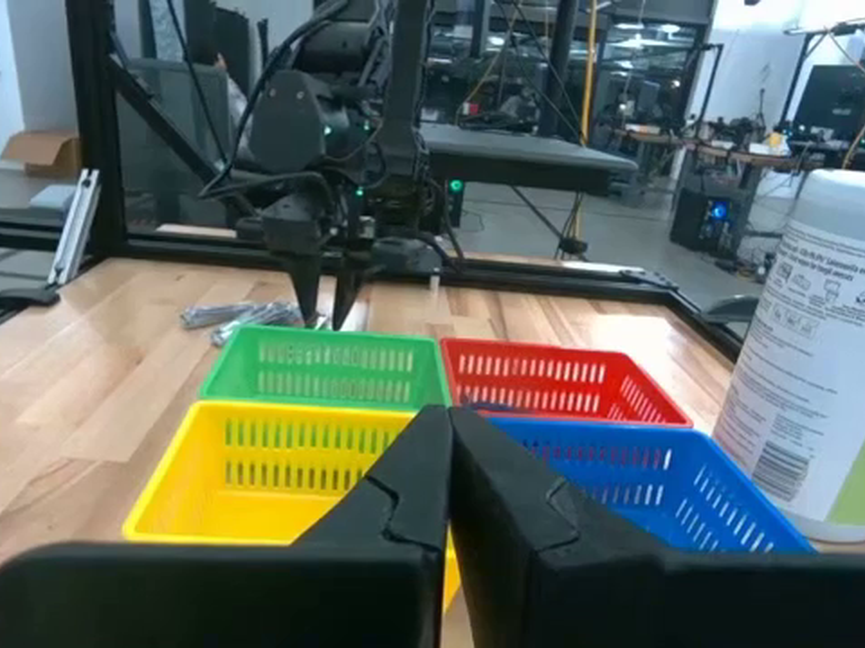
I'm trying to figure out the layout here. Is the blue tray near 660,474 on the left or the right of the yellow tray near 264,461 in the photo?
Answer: Right.
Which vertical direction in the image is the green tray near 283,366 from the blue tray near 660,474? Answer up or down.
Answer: Up.
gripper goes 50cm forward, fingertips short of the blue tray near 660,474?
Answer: No.
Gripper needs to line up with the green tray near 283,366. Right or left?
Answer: Left.
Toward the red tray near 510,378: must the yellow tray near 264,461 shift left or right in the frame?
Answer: Right.
